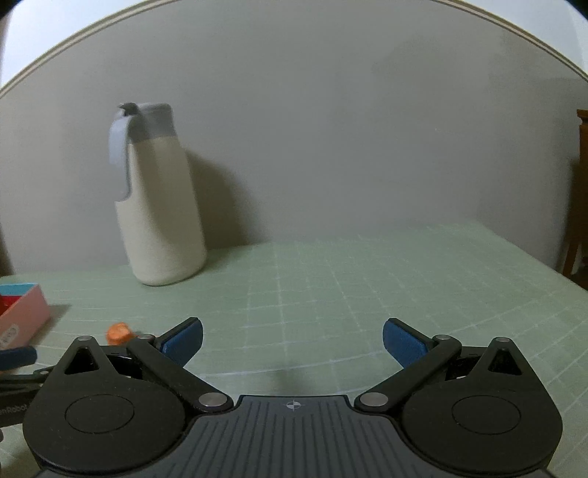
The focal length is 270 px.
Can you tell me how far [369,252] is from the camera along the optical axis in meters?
0.416

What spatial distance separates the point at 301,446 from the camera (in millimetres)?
43

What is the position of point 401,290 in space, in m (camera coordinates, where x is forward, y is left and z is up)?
(0.309, -0.133, -0.042)

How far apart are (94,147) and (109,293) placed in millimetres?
315

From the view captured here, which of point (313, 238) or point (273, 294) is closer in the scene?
point (273, 294)

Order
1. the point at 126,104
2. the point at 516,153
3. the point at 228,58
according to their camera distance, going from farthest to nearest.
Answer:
the point at 516,153, the point at 228,58, the point at 126,104

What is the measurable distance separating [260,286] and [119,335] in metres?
0.187

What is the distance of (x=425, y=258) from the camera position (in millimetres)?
377

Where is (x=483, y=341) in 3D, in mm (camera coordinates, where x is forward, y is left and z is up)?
(205, -182, -82)

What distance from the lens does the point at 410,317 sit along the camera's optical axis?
26.1 cm

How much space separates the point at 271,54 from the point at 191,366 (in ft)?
1.623

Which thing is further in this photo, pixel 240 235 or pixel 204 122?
pixel 240 235

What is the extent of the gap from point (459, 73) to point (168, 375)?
2.169 feet

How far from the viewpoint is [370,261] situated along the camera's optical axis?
0.391m

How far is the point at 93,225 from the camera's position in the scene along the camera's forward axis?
19.43 inches

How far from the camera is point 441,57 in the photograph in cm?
39.2

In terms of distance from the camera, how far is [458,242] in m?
0.415

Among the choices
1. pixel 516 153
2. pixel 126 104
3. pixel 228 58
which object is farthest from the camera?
pixel 516 153

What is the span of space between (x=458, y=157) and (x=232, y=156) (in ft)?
1.495

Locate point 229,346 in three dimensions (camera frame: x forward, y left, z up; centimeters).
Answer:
(25.3, 6.0, -8.9)

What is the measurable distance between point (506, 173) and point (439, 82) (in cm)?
27.3

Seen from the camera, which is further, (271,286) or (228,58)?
(228,58)

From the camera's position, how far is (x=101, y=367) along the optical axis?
61mm
